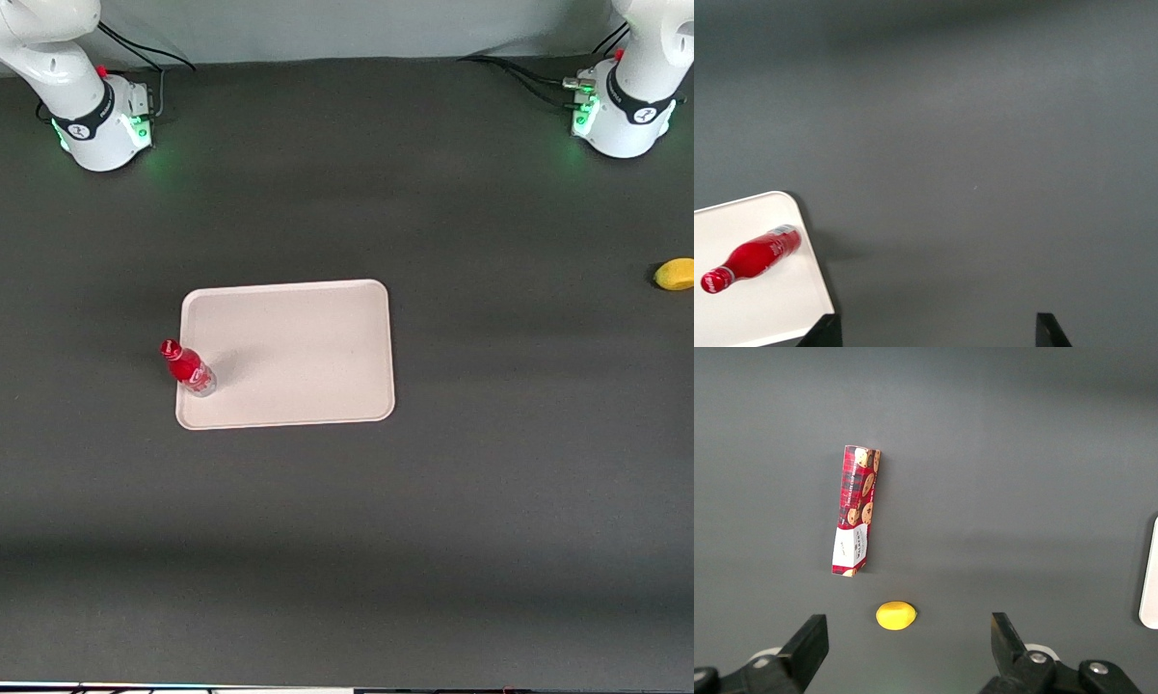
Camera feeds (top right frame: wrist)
Tell me whether the jaws would still fall short of the bottle @ (753, 256) once pushed 10 cm along their axis.
[a] Yes
[b] No
[a] Yes
Looking at the image, how far left or right of the fingertips is the bottle @ (753, 256)?
[a] 27 cm to the right
[b] 27 cm to the left
[b] 27 cm to the left
